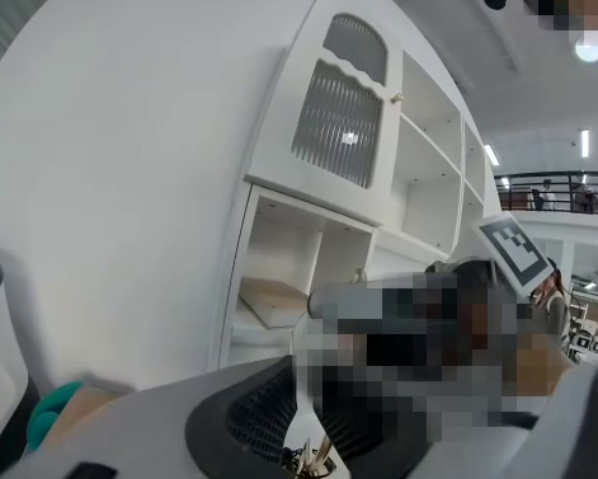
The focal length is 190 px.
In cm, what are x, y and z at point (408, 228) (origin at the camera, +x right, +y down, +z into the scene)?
(46.2, -5.7, 75.0)

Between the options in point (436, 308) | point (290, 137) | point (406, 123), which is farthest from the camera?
point (406, 123)

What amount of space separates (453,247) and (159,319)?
91.9 cm

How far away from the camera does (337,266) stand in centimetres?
49.5

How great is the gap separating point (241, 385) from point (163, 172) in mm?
474

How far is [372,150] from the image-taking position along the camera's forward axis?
388 millimetres

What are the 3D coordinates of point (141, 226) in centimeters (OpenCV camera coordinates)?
(-35.7, -3.7, 37.0)

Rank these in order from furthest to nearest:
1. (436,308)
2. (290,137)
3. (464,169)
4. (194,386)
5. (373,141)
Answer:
(464,169)
(373,141)
(290,137)
(436,308)
(194,386)

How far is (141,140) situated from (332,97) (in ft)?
1.405

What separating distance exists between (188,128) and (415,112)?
886 millimetres

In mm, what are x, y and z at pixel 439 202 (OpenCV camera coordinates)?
(540, -155, 640)

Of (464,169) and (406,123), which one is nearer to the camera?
(406,123)

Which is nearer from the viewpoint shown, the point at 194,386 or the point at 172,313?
the point at 194,386

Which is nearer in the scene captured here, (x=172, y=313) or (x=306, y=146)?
(x=306, y=146)

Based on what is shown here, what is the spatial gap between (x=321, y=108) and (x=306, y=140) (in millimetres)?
83

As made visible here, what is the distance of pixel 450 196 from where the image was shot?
605 millimetres

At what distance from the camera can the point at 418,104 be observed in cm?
65.8

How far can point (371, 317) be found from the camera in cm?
10.9

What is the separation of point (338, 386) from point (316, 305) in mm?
67

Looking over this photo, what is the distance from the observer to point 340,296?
5.00 inches

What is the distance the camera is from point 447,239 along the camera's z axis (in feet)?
1.920

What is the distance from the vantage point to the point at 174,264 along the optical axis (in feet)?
1.300

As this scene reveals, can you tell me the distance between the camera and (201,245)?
16.03 inches
